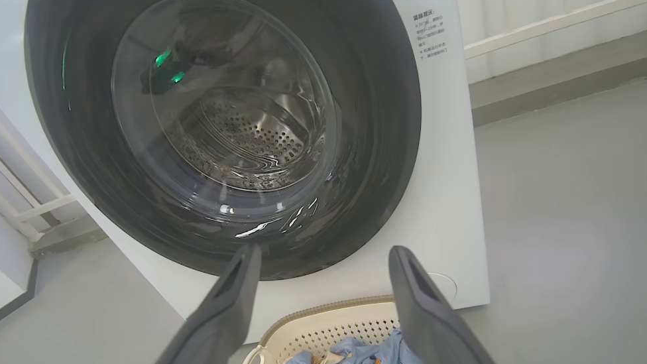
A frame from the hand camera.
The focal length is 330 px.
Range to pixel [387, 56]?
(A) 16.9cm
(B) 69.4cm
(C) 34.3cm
(C) 34.3cm
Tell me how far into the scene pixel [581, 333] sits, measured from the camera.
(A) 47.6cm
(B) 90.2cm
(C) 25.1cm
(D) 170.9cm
(A) 47.6cm
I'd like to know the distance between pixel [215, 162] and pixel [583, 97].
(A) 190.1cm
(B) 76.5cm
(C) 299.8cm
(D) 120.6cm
(D) 120.6cm
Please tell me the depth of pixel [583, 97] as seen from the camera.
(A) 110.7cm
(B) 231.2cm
(A) 110.7cm
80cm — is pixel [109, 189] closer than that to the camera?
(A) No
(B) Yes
(B) Yes
